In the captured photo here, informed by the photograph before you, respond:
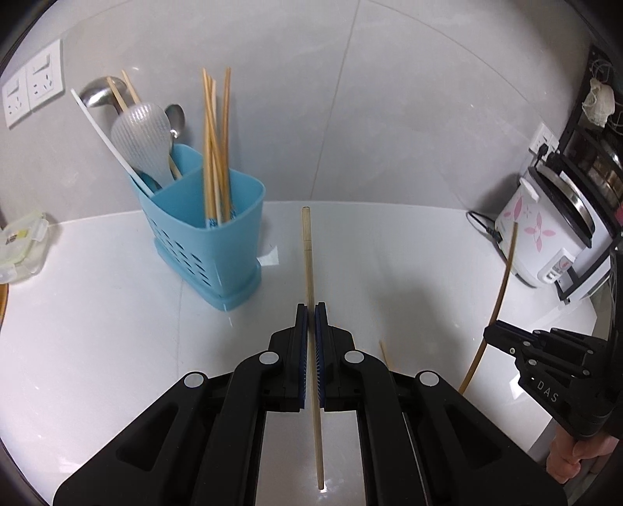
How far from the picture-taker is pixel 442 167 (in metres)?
0.394

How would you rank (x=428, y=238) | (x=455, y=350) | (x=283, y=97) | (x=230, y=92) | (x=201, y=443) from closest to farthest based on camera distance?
1. (x=201, y=443)
2. (x=230, y=92)
3. (x=283, y=97)
4. (x=455, y=350)
5. (x=428, y=238)

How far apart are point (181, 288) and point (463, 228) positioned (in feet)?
1.833

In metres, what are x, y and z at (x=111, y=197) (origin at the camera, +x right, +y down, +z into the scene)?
(-0.332, -0.097, 0.293)

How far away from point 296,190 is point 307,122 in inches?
4.78

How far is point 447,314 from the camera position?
314 millimetres

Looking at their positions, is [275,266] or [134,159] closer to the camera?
[134,159]

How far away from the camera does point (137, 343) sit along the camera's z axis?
0.213m

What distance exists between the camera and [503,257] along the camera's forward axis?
17.28 inches

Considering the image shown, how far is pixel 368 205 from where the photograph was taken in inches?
17.22

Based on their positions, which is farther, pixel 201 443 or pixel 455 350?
pixel 455 350

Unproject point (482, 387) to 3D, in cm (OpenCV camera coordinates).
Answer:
(25.3, 19.1, 24.1)

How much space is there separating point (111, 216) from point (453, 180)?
673 millimetres

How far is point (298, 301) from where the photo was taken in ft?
0.954

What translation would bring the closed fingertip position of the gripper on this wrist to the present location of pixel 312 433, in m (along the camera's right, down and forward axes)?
(0.004, 0.145, 0.065)

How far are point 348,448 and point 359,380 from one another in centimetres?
20.0

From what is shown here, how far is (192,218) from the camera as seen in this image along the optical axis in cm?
23.6

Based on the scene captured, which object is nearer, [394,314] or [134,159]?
[134,159]

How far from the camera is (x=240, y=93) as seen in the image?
0.239 meters

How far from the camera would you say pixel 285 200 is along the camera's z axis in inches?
15.64

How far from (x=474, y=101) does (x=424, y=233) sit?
10.83 inches

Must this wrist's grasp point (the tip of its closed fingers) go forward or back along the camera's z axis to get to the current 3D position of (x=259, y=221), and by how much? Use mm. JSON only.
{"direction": "forward", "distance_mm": 85}

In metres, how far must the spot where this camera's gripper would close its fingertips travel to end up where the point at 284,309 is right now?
0.156

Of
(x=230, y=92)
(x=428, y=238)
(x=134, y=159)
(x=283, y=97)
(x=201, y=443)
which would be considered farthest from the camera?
(x=428, y=238)

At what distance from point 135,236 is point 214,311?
188 mm

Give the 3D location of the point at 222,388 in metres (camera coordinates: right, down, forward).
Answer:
(-0.029, 0.045, 0.068)

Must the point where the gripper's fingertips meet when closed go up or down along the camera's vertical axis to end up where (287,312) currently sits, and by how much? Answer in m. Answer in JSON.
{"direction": "down", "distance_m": 0.033}
